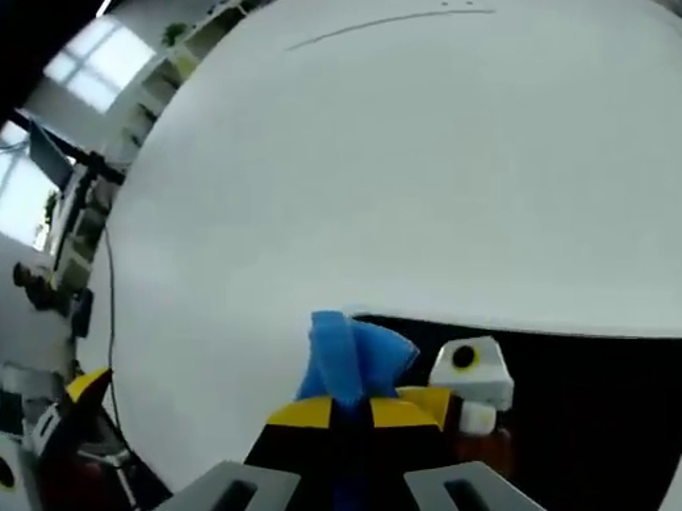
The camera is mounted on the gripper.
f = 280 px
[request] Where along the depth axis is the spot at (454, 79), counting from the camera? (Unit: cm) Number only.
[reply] 18.4
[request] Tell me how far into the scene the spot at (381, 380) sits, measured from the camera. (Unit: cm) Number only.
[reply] 10.6
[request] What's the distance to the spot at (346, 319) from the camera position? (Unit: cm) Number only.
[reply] 11.9
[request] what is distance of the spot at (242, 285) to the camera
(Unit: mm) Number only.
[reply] 196
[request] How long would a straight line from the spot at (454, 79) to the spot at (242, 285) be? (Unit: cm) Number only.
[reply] 23.9
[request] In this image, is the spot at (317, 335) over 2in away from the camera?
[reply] Yep.
